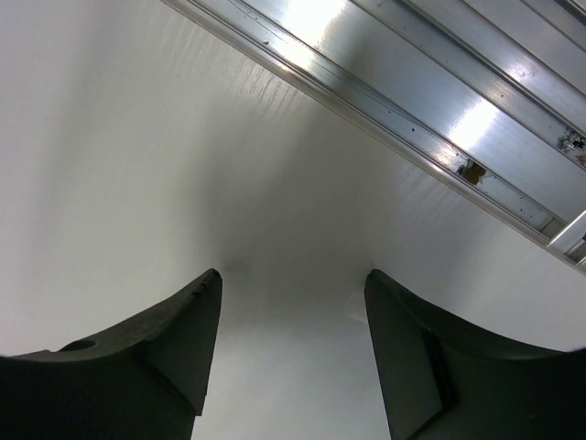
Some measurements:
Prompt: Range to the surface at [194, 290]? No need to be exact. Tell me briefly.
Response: The surface at [194, 290] sits 12 cm from the camera.

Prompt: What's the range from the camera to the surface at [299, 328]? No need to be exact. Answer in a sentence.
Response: Measured from the camera, the surface at [299, 328] is 16 cm away.

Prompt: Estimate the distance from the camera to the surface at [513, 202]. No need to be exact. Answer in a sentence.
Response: From the viewpoint of this photo, the surface at [513, 202] is 16 cm away.

